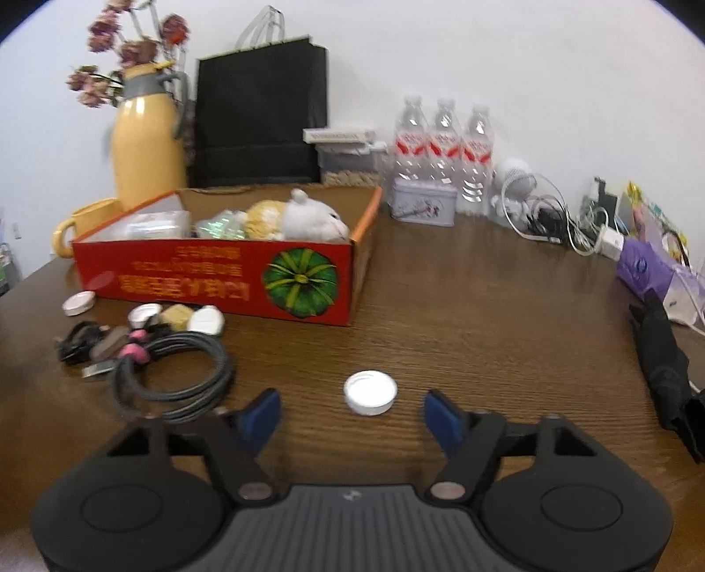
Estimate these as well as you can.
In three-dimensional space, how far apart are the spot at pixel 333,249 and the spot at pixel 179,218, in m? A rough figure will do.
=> 0.20 meters
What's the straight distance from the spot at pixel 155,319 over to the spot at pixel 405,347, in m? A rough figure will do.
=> 0.21 meters
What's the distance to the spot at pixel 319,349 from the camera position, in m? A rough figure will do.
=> 0.24 meters
